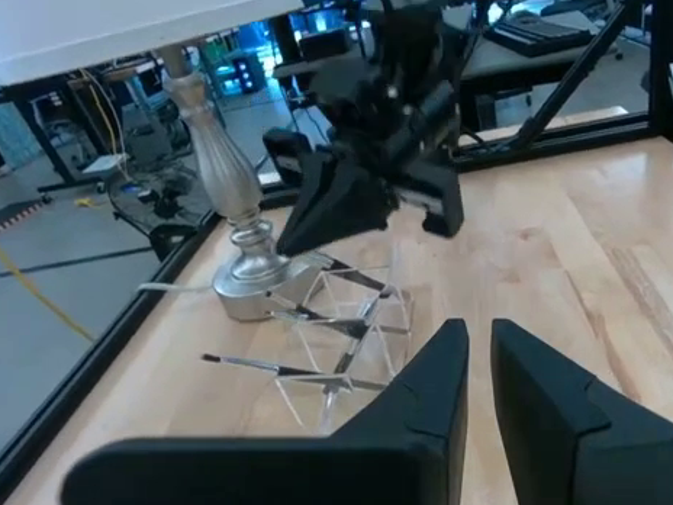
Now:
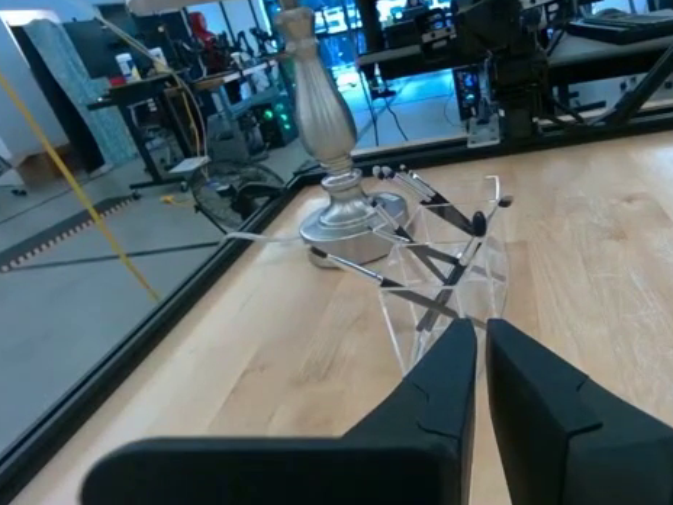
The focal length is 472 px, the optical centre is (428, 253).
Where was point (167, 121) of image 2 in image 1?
[75, 115]
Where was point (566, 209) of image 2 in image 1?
[469, 247]
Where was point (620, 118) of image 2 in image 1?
[522, 143]
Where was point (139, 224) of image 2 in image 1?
[53, 231]
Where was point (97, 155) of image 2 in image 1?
out of view
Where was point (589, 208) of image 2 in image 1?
[489, 245]
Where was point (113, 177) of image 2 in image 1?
[17, 178]
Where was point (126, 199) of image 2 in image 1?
[35, 204]
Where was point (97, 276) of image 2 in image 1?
[8, 293]
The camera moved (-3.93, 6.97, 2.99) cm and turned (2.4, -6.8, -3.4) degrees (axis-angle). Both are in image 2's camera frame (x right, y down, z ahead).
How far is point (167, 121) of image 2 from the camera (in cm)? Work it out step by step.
Match in image 1: (75, 115)
Lens distortion: small
Without the rotation = (75, 115) rotated by (-2.4, 6.8, 3.4) degrees = (166, 128)
Parallax in y = 128 - 121 = 7 px, too small to triangulate
Estimated depth ≈ 452.8 cm
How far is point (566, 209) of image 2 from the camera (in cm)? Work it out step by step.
Match in image 1: (469, 247)
Lens distortion: small
Without the rotation = (469, 247) rotated by (-2.4, 6.8, 3.4) degrees = (526, 271)
Parallax in y = 271 - 209 = 62 px
Pixels from centre = 271 - 253 = 18 px
Depth = (focal length * move down - pixels from centre * move ahead) / parallax = (472 * 6.97 - 18 * 2.99) / 62 = (3289.84 - 53.82) / 62 = 3236.02 / 62 = 52.2 cm
